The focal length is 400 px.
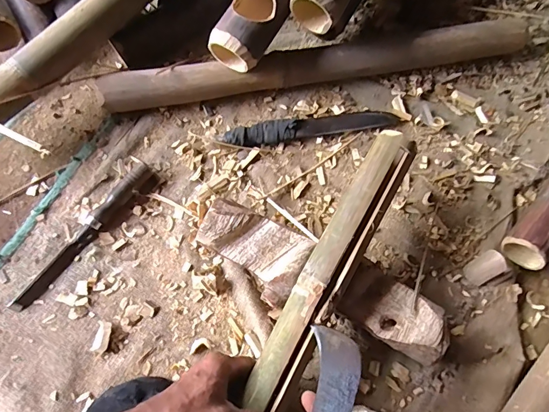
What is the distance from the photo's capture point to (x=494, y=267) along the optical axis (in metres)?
0.53

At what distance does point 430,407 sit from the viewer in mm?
497

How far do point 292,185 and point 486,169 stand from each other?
0.943 feet

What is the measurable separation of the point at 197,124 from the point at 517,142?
0.49 metres

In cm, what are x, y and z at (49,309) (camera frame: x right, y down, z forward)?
(-28.5, 13.2, 51.1)

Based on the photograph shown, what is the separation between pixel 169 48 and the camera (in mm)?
623

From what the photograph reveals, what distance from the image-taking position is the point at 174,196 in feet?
1.87

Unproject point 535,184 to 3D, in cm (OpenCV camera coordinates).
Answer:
(38.1, -3.2, 58.7)

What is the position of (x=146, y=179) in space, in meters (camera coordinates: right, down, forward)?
(-0.179, -0.036, 0.561)

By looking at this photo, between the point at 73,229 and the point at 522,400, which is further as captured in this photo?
the point at 73,229

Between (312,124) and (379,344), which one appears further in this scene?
(312,124)

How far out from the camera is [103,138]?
58.6cm

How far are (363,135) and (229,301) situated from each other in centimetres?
31.1

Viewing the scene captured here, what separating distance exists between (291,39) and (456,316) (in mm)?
485

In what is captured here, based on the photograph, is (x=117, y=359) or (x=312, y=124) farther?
(x=312, y=124)

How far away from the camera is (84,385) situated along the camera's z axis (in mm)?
487

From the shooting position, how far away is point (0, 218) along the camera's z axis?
0.55 m

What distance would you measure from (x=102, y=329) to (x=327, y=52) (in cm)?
48.7

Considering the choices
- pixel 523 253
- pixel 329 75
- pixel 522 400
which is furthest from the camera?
pixel 329 75

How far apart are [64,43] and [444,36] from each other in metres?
0.54

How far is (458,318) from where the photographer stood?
534 millimetres

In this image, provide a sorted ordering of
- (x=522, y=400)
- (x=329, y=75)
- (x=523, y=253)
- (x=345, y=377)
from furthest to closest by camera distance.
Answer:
(x=329, y=75)
(x=523, y=253)
(x=522, y=400)
(x=345, y=377)

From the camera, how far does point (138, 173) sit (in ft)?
1.82
